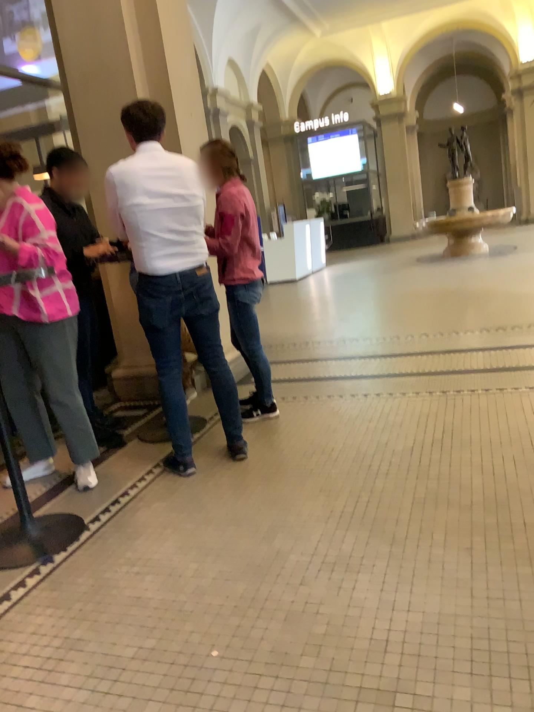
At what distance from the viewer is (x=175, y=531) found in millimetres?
2398

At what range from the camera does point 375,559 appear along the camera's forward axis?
2002 mm

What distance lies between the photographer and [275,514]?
2.42 metres

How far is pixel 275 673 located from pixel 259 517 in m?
0.88

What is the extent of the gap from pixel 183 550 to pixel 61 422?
1119 mm

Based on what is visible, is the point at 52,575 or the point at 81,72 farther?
the point at 81,72

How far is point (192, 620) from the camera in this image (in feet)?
5.99

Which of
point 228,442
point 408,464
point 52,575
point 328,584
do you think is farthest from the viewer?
point 228,442

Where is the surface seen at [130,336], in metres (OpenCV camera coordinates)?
(-1.07, -0.14, 4.61)

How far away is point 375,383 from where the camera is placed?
396 centimetres

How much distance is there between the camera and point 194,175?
2.82 meters

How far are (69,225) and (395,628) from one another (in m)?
2.71

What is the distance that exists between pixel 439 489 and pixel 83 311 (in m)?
3.15

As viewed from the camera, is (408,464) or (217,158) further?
(217,158)

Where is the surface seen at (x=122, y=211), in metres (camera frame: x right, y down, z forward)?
(-0.67, -0.66, 2.73)

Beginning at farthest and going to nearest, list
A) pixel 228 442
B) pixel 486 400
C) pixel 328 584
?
1. pixel 486 400
2. pixel 228 442
3. pixel 328 584

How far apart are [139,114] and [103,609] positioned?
6.88 ft

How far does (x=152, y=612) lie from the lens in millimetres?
1896

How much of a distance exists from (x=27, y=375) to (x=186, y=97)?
2585 millimetres

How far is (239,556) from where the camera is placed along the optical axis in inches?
84.5

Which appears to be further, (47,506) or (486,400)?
(486,400)

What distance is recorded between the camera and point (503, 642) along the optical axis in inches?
60.9

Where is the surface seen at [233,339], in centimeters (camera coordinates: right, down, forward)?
(-21, -9, 355)
